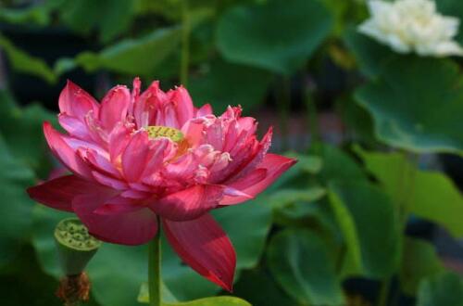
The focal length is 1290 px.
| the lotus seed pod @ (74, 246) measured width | 29 mm. |
